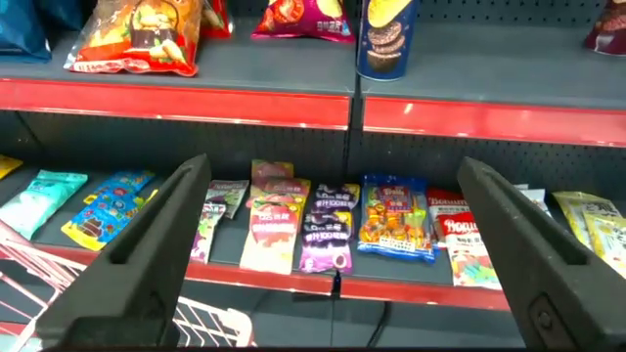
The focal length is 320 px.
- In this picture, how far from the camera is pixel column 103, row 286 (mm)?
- About 69 mm.
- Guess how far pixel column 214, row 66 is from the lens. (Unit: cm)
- Around 42.9 cm.
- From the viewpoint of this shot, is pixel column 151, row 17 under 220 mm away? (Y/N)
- N
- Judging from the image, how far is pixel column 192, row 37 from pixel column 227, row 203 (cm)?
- I get 42.5 cm.
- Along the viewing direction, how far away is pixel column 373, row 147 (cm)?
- Looks like 77.2 cm.
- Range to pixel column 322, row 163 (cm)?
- Roughly 82.3 cm from the viewpoint.
